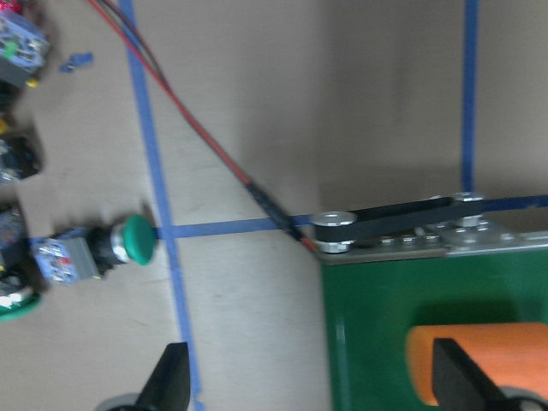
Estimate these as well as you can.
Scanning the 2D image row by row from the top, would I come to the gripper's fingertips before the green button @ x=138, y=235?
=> No
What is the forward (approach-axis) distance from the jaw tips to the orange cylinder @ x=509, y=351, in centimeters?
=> 6.8 centimeters
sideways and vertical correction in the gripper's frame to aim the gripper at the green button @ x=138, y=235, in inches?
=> Left: 4.4 inches, then up: 0.9 inches
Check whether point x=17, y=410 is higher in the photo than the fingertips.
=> No
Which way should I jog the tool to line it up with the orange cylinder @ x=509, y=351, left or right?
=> Right
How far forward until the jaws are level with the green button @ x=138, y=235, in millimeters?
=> 128 millimeters
